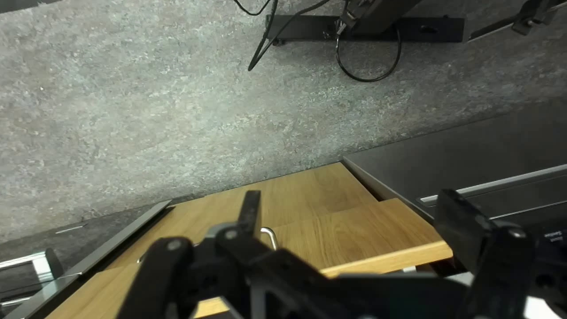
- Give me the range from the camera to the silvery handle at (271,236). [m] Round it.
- 0.39 metres or so.
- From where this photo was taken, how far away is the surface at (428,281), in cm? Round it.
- The depth is 9 centimetres.
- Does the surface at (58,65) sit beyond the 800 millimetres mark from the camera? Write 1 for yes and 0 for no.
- 1
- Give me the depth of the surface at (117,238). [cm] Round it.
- Somewhere near 72 centimetres.
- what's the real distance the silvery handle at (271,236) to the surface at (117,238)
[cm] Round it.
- Around 49 centimetres, point to point.
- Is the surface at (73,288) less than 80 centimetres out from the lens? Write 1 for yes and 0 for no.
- 1
